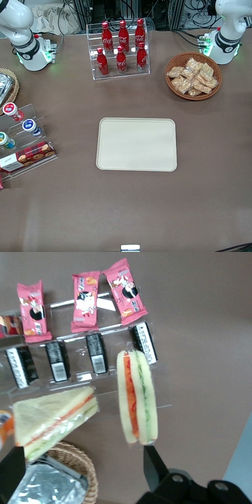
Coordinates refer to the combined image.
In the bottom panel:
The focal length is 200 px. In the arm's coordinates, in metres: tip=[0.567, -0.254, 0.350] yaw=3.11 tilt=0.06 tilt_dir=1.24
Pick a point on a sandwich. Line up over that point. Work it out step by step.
Sandwich: pixel (137, 398)
Going straight down, the gripper lands at: (98, 372)
Offset right in the image ≈ 0.062 m
Offset up in the image ≈ -0.004 m
Image right, in the arm's axes = (cos(yaw), sin(yaw)) = (cos(3.11), sin(3.11)) = (-1.000, 0.032)
Image up, in the arm's axes = (-sin(yaw), cos(yaw)) = (-0.032, -1.000)
Move = offset right * image right + offset up * image up = 0.062 * (-1.000, 0.032) + (-0.004) * (-0.032, -1.000) = (-0.062, 0.006) m
Goal = tip + move = (0.567, -0.254) + (-0.062, 0.006) = (0.505, -0.248) m
Length of the move = sqrt((-0.062)^2 + 0.006^2) = 0.062 m
Lined up already (within 0.02 m)? 0.062 >= 0.02, so no
